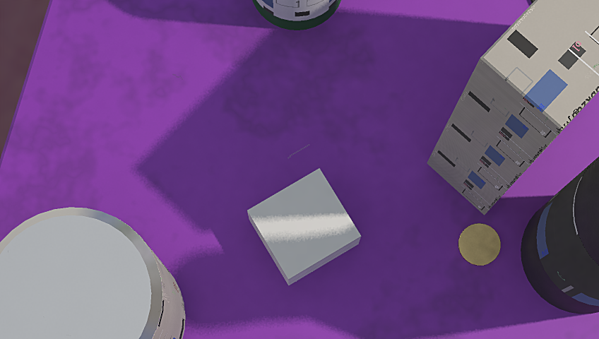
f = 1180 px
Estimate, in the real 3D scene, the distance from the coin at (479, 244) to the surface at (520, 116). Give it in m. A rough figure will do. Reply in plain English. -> The distance of the coin at (479, 244) from the surface at (520, 116) is about 0.16 metres.
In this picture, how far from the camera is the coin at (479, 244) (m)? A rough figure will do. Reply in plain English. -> The z-distance from the camera to the coin at (479, 244) is 0.59 metres.
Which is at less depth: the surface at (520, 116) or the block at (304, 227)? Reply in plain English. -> Of the surface at (520, 116) and the block at (304, 227), nearest the camera position is the surface at (520, 116).
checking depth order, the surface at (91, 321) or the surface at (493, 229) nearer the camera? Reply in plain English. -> Of the surface at (91, 321) and the surface at (493, 229), the one in front from the camera's view is the surface at (91, 321).
